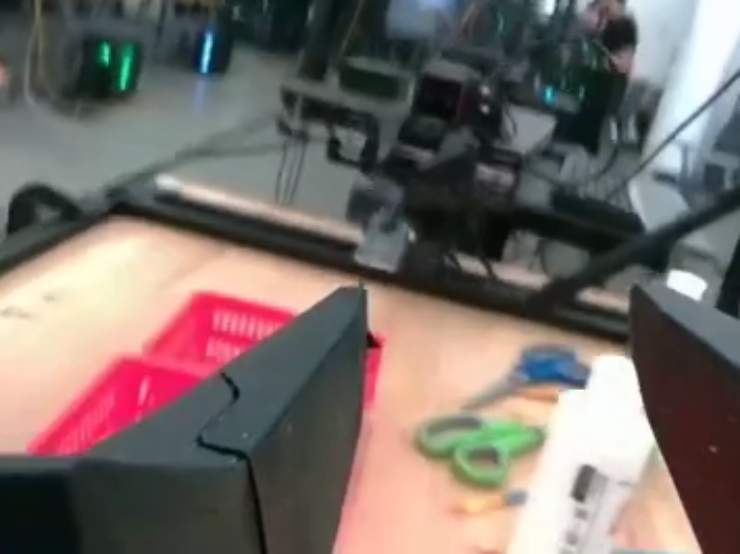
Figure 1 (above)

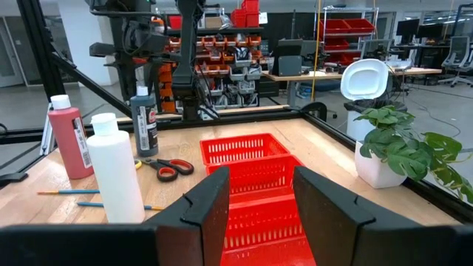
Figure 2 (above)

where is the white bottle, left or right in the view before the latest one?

Right.

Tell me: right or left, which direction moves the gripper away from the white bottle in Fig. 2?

Right.

